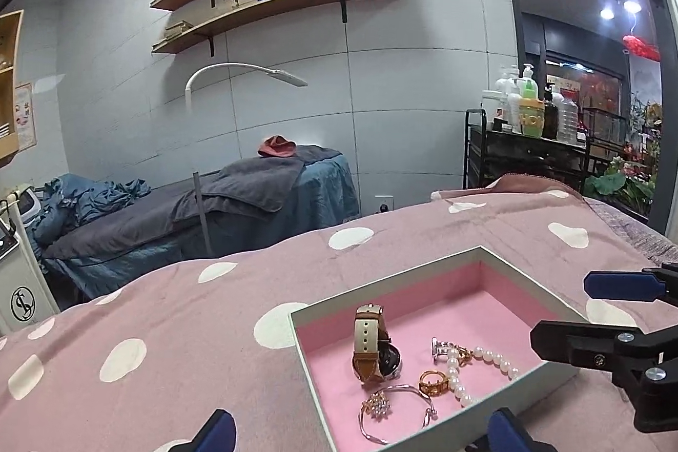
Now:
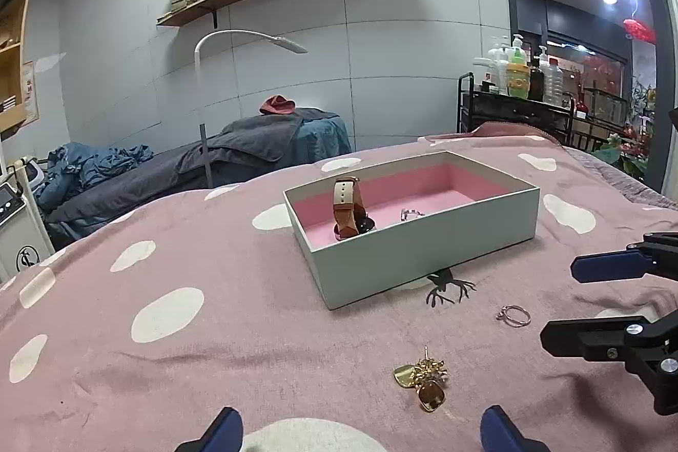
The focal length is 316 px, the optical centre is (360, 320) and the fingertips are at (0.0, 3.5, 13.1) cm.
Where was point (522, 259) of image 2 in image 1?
[567, 413]
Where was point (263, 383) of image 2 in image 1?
out of view
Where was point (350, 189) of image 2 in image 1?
[374, 330]
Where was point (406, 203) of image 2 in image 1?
[432, 314]
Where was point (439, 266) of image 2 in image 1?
[478, 434]
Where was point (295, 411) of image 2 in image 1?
out of view
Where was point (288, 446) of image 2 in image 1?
out of view
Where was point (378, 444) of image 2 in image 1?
out of view
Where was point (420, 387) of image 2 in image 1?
out of view
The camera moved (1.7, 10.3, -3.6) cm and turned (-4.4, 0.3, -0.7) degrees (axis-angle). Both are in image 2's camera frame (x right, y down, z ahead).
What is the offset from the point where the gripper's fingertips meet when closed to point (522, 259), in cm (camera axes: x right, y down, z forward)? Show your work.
Same point in image 1: (567, 413)
Lens distortion: too large to triangulate
Depth by eye ~ 22.9 cm
Right of the camera ~ 13.2 cm
Down from the camera ~ -5.0 cm
From the fingertips = (right, down, depth) - fingertips = (13.2, -5.0, 22.9) - (0.0, 3.5, 13.1) = (13.2, -8.5, 9.8) cm
If I closed now, would that point be between the fingertips? no
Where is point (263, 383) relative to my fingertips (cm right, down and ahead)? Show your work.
Same point in image 1: out of view, so can't triangulate
Depth by eye ~ 16.5 cm
Right of the camera ~ -5.3 cm
Down from the camera ~ 3.4 cm
From the fingertips = (right, down, depth) - fingertips = (-5.3, 3.4, 16.5) - (0.0, 3.5, 13.1) = (-5.3, -0.1, 3.4) cm
If I closed now, would that point be between the fingertips? no
